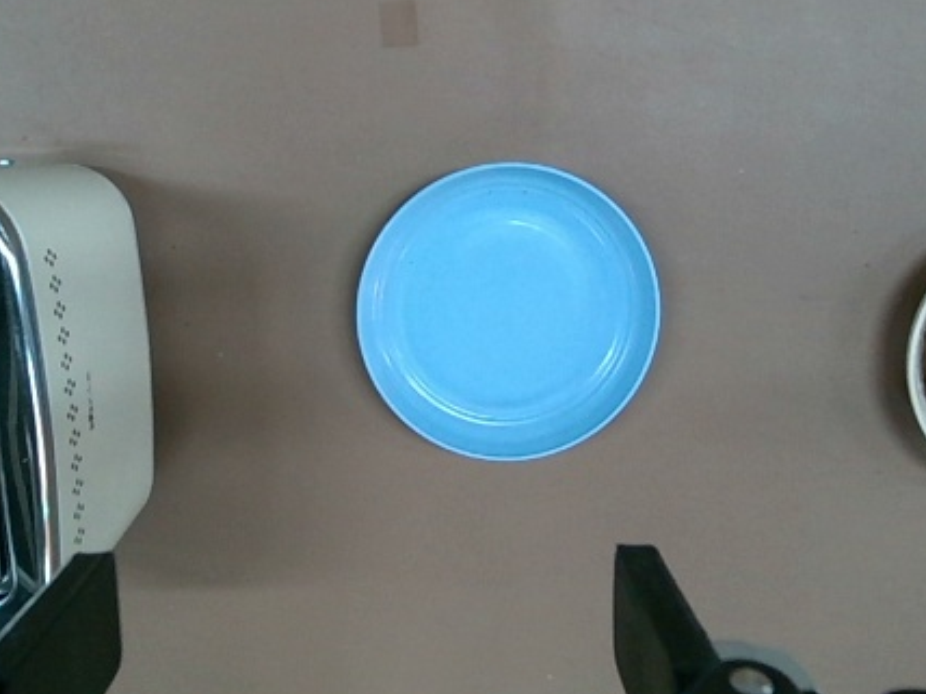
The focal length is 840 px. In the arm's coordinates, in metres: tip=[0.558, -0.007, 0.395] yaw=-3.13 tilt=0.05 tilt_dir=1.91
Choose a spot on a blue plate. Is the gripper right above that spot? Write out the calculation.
Blue plate: at (509, 310)
Going straight down, the gripper lands at: (398, 265)
Error right in the picture ≈ 0.074 m
Error up in the picture ≈ -0.034 m
Picture right, in the arm's axes = (cos(yaw), sin(yaw)) = (cos(-3.13), sin(-3.13)) = (-1.000, -0.012)
Picture up, in the arm's axes = (-sin(yaw), cos(yaw)) = (0.012, -1.000)
Move = error right × picture right + error up × picture up = 0.074 × (-1.000, -0.012) + (-0.034) × (0.012, -1.000) = (-0.074, 0.033) m
New position = tip + move = (0.558, -0.007) + (-0.074, 0.033) = (0.484, 0.026) m
Distance to move = √((-0.074)² + 0.033²) = 0.081 m
Lined up (within 0.02 m)? 0.081 ≥ 0.02, so no
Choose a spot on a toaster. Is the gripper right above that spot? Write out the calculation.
Toaster: at (61, 351)
Going straight down, the gripper lands at: (398, 265)
Error right in the picture ≈ -0.162 m
Error up in the picture ≈ -0.017 m
Picture right, in the arm's axes = (cos(yaw), sin(yaw)) = (cos(-3.13), sin(-3.13)) = (-1.000, -0.012)
Picture up, in the arm's axes = (-sin(yaw), cos(yaw)) = (0.012, -1.000)
Move = error right × picture right + error up × picture up = -0.162 × (-1.000, -0.012) + (-0.017) × (0.012, -1.000) = (0.162, 0.019) m
New position = tip + move = (0.558, -0.007) + (0.162, 0.019) = (0.720, 0.012) m
Distance to move = √(0.162² + 0.019²) = 0.163 m
Lined up (within 0.02 m)? 0.163 ≥ 0.02, so no
